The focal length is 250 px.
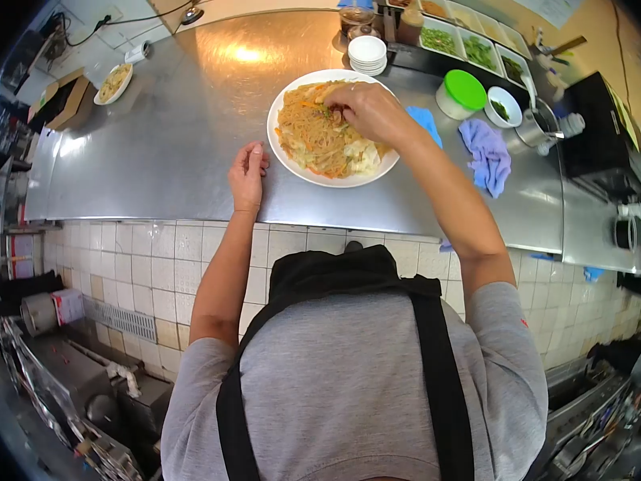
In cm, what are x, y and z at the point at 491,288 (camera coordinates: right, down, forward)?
(19.3, 5.2, 22.5)

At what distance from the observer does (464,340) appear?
195mm

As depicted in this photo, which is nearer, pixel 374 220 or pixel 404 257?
pixel 374 220

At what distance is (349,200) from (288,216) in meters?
0.122

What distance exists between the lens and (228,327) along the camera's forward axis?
1.057 feet

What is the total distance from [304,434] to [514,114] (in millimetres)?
730

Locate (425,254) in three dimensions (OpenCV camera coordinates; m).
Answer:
(0.576, 0.074, 1.260)

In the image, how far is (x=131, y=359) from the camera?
1.322m

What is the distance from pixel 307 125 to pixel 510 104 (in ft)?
1.711

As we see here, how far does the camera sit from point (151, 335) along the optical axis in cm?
133.2

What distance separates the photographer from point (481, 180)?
0.437 m

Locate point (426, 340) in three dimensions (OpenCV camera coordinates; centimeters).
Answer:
(9.1, 8.5, 18.5)

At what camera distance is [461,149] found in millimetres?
451

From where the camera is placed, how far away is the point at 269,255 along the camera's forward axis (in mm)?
1308

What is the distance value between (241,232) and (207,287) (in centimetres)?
10.3

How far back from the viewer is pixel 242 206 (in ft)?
1.307

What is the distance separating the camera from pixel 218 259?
1.182 feet

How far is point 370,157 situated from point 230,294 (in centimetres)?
32.1

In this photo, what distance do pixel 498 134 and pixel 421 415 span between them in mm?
595
